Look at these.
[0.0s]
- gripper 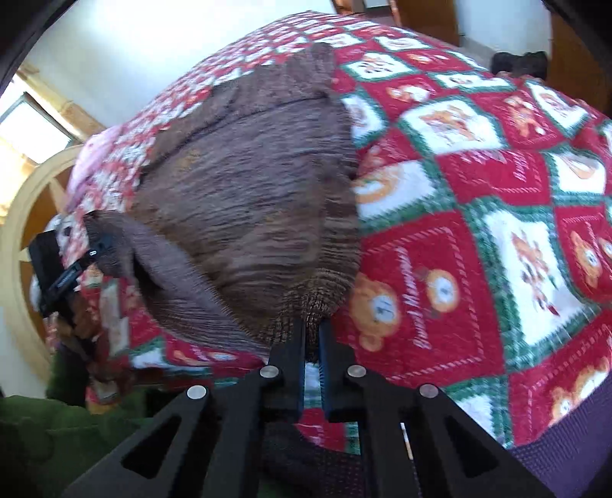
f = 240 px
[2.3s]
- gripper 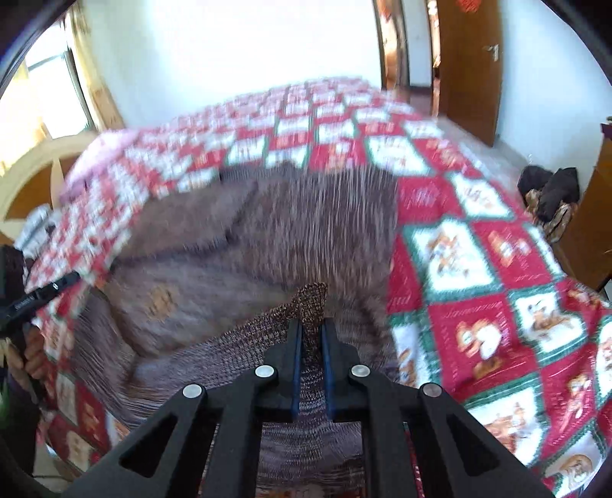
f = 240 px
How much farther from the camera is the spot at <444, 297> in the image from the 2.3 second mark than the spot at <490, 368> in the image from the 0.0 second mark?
10.0cm
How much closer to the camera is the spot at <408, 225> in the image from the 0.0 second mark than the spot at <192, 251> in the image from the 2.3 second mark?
14.1cm
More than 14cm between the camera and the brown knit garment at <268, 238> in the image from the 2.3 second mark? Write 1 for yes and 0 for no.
1
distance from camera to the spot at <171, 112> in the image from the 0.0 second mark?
approx. 52.6cm
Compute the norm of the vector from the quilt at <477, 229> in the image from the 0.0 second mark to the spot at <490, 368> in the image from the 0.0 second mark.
approx. 7.6cm
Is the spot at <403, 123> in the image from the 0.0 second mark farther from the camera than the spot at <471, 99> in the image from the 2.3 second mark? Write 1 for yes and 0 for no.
0
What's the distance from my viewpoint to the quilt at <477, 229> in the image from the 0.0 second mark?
approx. 10.7cm
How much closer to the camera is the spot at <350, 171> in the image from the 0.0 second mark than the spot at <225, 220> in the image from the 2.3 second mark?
10.0cm
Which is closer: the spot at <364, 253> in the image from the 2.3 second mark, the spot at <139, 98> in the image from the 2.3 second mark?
the spot at <364, 253> in the image from the 2.3 second mark
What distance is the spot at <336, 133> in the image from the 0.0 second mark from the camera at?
approx. 22.1cm
